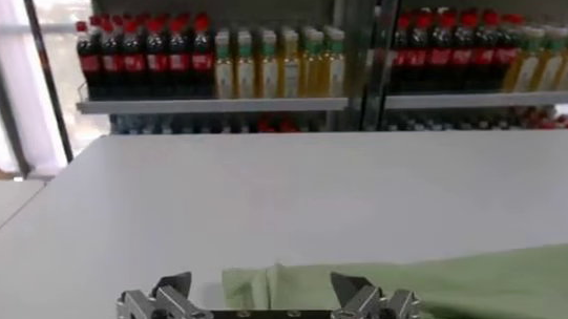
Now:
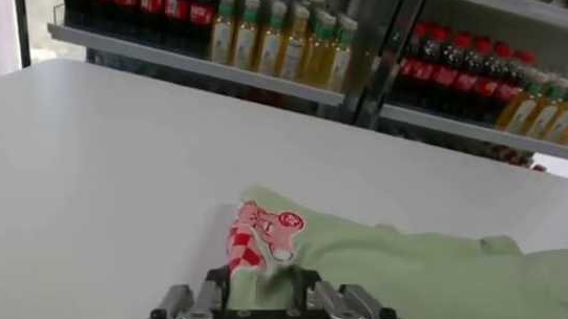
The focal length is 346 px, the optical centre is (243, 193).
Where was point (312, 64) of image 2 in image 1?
[311, 78]
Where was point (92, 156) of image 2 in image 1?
[153, 212]
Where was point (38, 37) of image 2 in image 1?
[69, 115]
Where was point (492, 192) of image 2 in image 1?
[495, 161]
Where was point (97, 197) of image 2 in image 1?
[165, 243]
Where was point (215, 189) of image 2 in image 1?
[251, 216]
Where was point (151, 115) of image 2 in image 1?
[186, 167]
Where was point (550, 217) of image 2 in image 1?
[553, 172]
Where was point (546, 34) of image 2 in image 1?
out of view
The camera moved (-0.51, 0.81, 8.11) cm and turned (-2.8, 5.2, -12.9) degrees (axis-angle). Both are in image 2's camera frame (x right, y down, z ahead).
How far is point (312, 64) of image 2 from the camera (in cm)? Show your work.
Match in image 1: (311, 78)
Lens distortion: small
Without the rotation = (311, 78) rotated by (2.8, -5.2, 12.9) degrees = (306, 76)
Shift in y = 76 - 64 = 12 px
Pixels from centre = 76 - 193 = -117 px
Depth = (focal length * move down - pixels from centre * move ahead) / shift = (346 * 0.81 - (-117) * 8.11) / 12 = (280.26 - (-948.87)) / 12 = 1229.13 / 12 = 102.4 cm
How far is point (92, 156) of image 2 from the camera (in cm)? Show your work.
Match in image 1: (153, 212)
Lens distortion: small
Without the rotation = (153, 212) rotated by (2.8, -5.2, 12.9) degrees = (119, 171)
Shift in x = 119 - 92 = 27 px
Pixels from centre = 119 - 243 = -124 px
Depth = (focal length * move right - pixels from centre * move ahead) / shift = (346 * (-0.51) - (-124) * 8.11) / 27 = (-176.46 - (-1005.64)) / 27 = 829.18 / 27 = 30.7 cm
